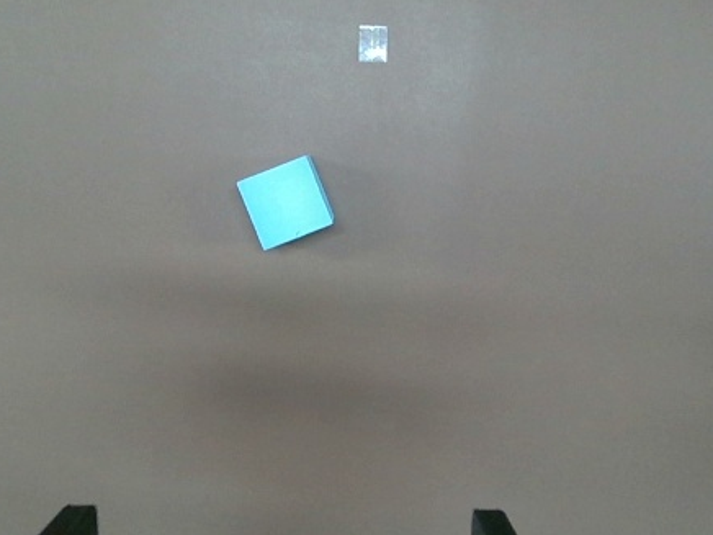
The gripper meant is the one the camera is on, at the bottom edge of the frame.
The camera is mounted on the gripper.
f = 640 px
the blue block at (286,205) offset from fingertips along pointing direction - 14.5 in
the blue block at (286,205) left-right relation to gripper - Left
